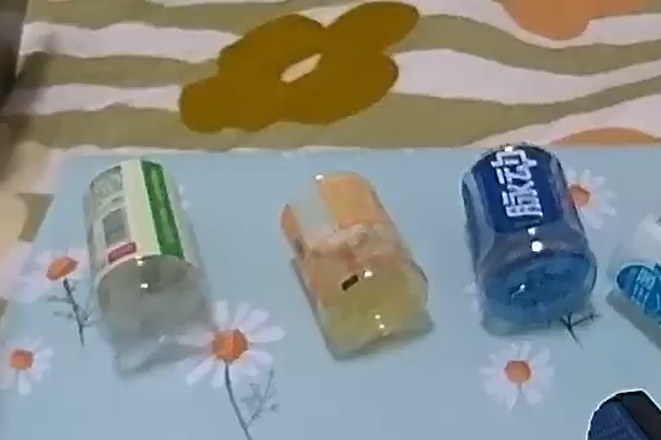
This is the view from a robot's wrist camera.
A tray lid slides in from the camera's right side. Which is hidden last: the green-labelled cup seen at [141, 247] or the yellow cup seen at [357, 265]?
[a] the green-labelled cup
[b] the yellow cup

[a]

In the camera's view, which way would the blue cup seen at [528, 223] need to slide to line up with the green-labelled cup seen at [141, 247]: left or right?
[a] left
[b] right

[a]

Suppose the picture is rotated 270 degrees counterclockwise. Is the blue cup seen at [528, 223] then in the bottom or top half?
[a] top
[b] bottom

[b]

